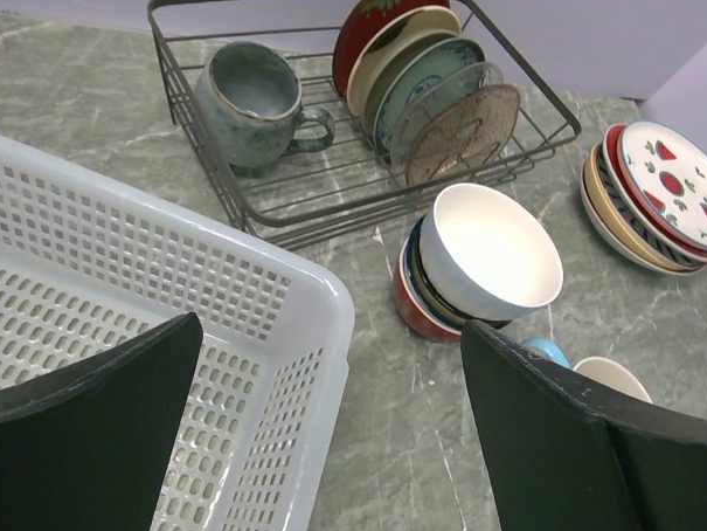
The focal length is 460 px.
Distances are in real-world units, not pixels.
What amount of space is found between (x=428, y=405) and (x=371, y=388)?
5.6 cm

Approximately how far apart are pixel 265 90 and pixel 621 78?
681 millimetres

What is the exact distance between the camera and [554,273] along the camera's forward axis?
1.201ft

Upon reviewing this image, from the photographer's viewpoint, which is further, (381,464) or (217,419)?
(381,464)

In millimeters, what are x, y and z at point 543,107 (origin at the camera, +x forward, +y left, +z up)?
(732, -303, 252)

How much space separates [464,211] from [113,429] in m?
0.34

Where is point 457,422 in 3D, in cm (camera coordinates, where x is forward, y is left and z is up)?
(41.3, -9.4, -14.3)

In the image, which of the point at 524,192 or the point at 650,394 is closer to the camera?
the point at 650,394

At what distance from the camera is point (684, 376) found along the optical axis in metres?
0.53

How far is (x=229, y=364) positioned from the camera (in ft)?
1.22

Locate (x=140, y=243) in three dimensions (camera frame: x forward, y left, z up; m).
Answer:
(0.327, 0.154, 0.016)

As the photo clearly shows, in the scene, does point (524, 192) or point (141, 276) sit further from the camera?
point (524, 192)

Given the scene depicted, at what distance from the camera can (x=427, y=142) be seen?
46.7cm

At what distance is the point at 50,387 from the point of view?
86mm

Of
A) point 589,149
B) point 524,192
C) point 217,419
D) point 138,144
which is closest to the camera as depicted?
point 217,419

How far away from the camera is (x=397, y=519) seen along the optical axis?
1.164 ft

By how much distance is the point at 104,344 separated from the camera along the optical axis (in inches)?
13.45

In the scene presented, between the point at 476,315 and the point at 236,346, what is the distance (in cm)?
19.5

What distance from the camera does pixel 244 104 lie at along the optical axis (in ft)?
1.41

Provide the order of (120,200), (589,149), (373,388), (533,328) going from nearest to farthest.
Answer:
1. (120,200)
2. (373,388)
3. (533,328)
4. (589,149)

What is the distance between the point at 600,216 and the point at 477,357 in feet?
1.71

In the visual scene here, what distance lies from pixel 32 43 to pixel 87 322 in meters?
0.33

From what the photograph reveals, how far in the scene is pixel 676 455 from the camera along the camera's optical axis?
52mm
